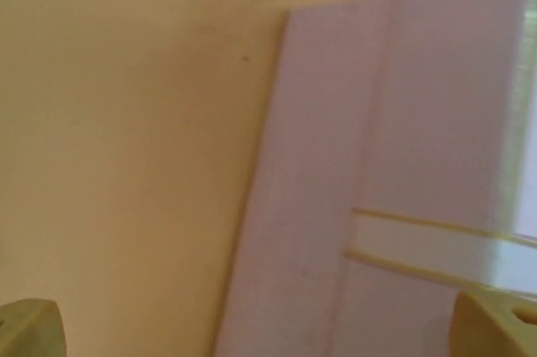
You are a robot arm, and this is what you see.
(1) If the gift box near (x=432, y=203) were pushed sideways toward the image's nearest edge, would it go right or left?
Solution: right
(2) Would you need to subtract from the gift box near (x=432, y=203)'s x-coordinate to reach the centre's x?
Solution: yes
